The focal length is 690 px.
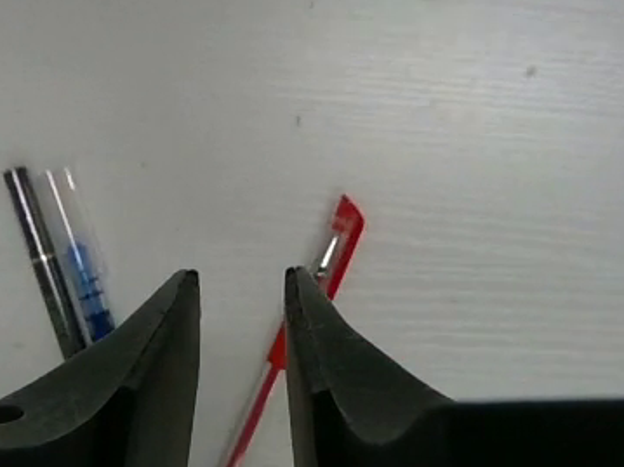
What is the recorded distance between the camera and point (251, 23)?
0.833ft

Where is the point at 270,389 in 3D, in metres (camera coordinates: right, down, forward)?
(-0.016, 0.057, 0.255)

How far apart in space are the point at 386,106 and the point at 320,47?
0.108 ft

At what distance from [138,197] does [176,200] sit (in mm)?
15

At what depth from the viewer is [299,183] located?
25.5 centimetres

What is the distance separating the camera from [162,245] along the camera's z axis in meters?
0.256

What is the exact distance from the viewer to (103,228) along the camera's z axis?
0.837 ft

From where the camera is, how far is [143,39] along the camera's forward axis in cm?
25.4

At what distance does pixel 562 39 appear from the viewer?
0.254 meters

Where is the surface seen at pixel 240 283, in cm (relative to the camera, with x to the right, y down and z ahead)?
(-2.7, 1.9, 25.6)

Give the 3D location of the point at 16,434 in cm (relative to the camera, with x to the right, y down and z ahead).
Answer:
(-2.7, 1.9, 6.3)

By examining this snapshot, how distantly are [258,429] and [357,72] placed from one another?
13.7 cm

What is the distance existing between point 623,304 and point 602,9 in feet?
0.354

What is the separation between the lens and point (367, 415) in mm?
74

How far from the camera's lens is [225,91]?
25.4 cm

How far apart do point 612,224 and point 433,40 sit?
0.093 meters

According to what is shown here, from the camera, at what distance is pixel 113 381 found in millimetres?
86

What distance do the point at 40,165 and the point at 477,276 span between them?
169 mm
